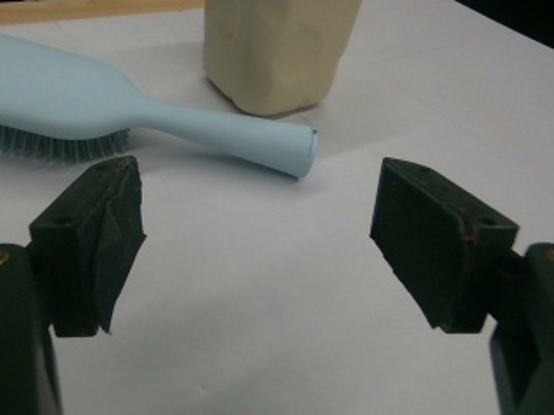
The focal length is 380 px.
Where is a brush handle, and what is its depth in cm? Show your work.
Position in the image: (272, 142)
Edge pixels: (154, 102), (314, 155)
Size in the image = √((314 - 154)² + (155 - 102)²) = 169 px
Actual size ≈ 9.5 cm
Distance = focal length × actual size / size in the image = 380 × 9.5 / 169 = 21.4 cm
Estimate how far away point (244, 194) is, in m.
0.217
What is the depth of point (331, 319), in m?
0.171
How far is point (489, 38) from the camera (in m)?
0.451
